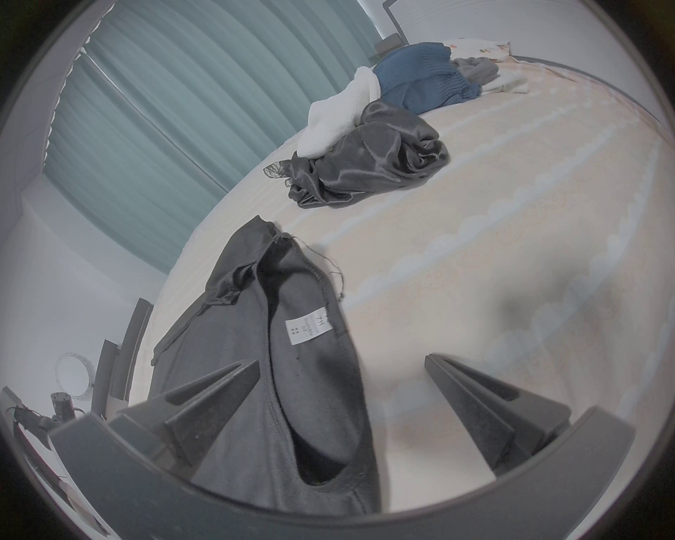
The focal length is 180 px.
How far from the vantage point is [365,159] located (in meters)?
0.16

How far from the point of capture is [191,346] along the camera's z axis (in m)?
0.24

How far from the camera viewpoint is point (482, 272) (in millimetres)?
93

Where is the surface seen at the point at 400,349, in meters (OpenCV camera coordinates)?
(0.038, 0.047, 0.099)

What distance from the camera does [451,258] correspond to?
10.8cm

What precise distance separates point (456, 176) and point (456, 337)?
0.14 m

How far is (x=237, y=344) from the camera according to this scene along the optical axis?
0.585 ft

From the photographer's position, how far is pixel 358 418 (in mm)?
87

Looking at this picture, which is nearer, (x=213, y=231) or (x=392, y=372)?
(x=392, y=372)

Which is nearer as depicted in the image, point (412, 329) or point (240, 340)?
point (412, 329)

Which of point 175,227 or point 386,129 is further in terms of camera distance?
point 175,227

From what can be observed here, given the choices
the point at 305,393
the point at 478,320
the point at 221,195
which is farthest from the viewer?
the point at 221,195

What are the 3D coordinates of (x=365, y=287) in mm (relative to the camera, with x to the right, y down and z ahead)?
(22, 13, 134)

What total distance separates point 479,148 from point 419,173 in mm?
80

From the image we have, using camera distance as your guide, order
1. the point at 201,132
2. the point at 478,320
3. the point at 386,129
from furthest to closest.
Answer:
the point at 201,132 > the point at 386,129 > the point at 478,320

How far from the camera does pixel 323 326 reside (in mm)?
134

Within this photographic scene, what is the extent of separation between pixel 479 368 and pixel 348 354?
0.07 m

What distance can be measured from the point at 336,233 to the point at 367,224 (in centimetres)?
3.4

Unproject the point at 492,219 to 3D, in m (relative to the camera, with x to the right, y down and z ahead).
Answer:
(0.111, -0.036, 0.103)

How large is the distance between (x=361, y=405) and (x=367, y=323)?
51mm

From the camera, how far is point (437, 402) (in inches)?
2.89

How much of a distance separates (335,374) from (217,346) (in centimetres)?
18.0

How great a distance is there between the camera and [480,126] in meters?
0.15
